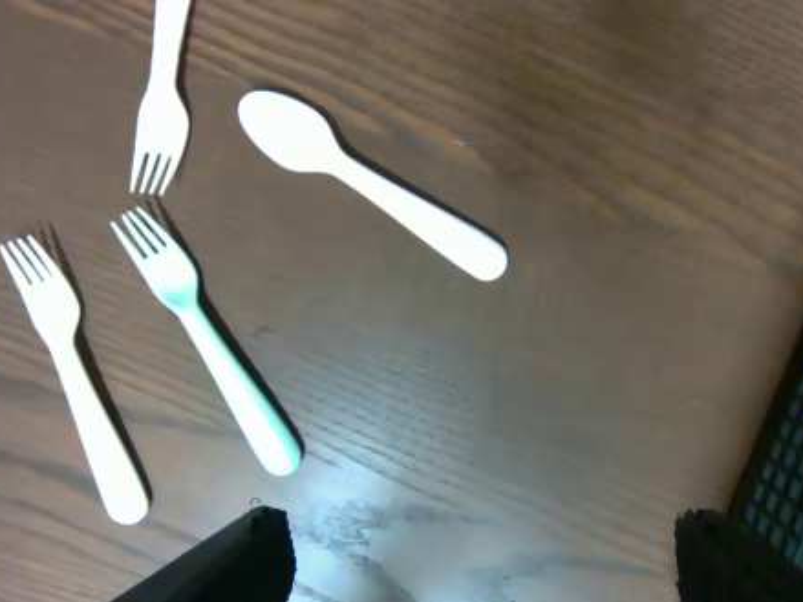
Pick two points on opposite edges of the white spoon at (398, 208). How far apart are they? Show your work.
Real span ≈ 16.5 cm
Edge pixels: (242, 97), (497, 279)
Span in pixels = √((497 - 242)² + (279 - 97)²) = 313 px
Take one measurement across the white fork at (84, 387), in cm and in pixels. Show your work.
Real span ≈ 16.5 cm
Edge pixels: (24, 239), (138, 520)
Span in pixels = √((138 - 24)² + (520 - 239)²) = 303 px
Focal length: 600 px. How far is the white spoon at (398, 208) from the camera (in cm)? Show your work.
Distance = focal length × real span / span in pixels = 600 × 16.5 / 313 = 31.6 cm
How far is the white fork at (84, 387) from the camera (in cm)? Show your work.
Distance = focal length × real span / span in pixels = 600 × 16.5 / 303 = 32.7 cm
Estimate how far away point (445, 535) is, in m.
0.336
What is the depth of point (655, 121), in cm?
32.2
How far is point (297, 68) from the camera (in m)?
0.315
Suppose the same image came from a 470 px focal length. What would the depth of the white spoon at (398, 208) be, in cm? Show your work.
Distance = focal length × real span / span in pixels = 470 × 16.5 / 313 = 24.8 cm
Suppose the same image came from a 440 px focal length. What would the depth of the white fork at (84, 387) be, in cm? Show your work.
Distance = focal length × real span / span in pixels = 440 × 16.5 / 303 = 24.0 cm
